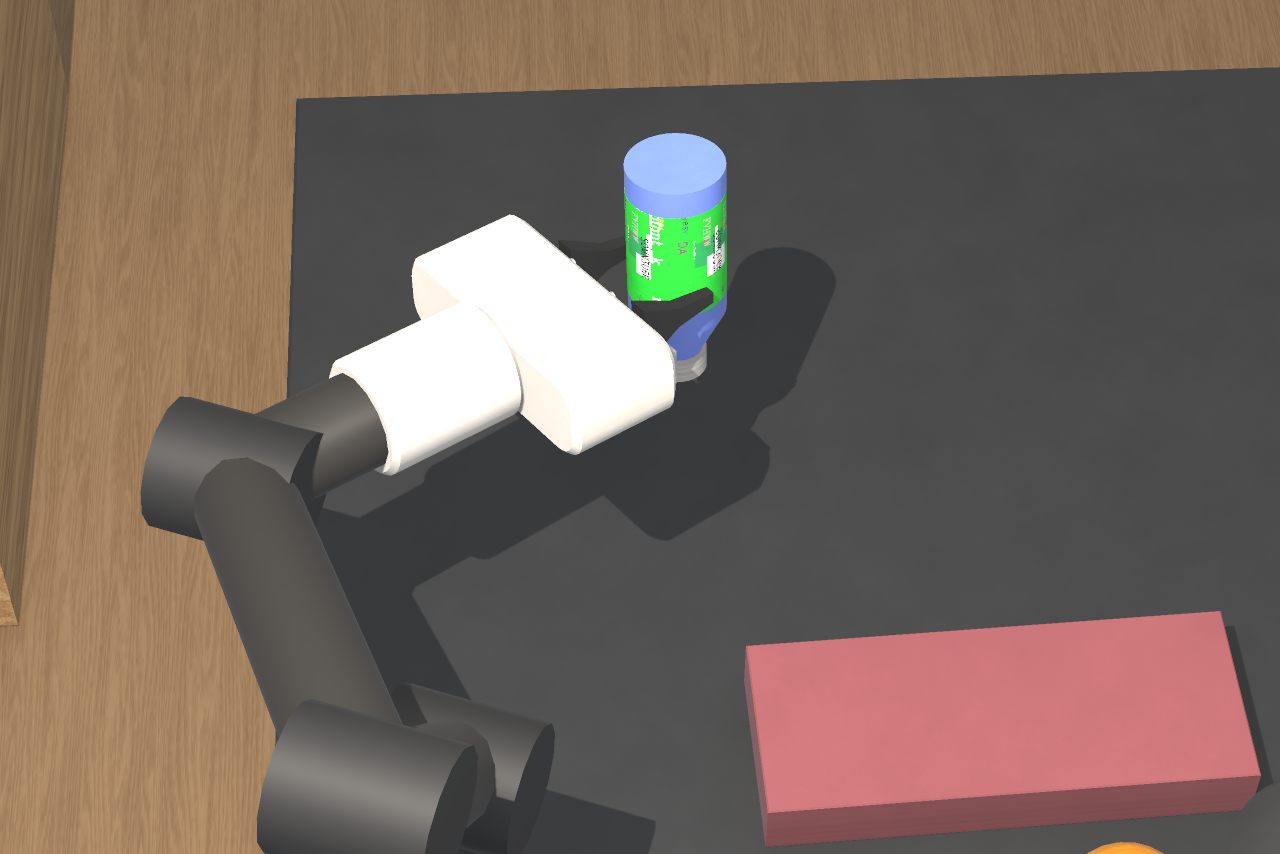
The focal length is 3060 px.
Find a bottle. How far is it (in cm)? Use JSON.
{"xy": [678, 233], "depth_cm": 153.4}
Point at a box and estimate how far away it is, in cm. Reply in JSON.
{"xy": [997, 728], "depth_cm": 158.2}
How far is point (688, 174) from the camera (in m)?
1.530
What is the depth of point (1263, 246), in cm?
183.0
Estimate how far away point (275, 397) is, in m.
2.696
